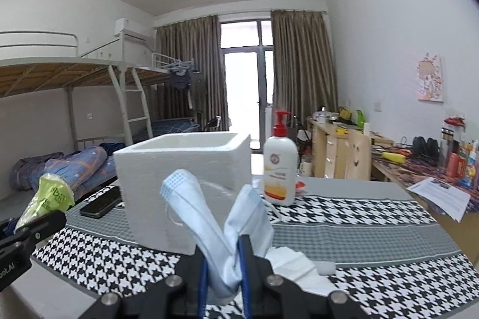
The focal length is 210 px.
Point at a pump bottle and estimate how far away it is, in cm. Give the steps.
Position in the image: (279, 170)
Edges: (279, 204), (282, 110)
Size in the image = sqrt((282 - 279)^2 + (204 - 110)^2) = 94 px
Physical size: about 19.4 cm
Depth = focal length * physical size / size in the image = 210 * 19.4 / 94 = 43.3 cm
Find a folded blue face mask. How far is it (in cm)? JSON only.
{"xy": [221, 261], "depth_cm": 9.7}
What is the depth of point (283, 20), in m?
2.76
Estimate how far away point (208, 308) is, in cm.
21.6
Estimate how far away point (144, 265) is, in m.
0.29
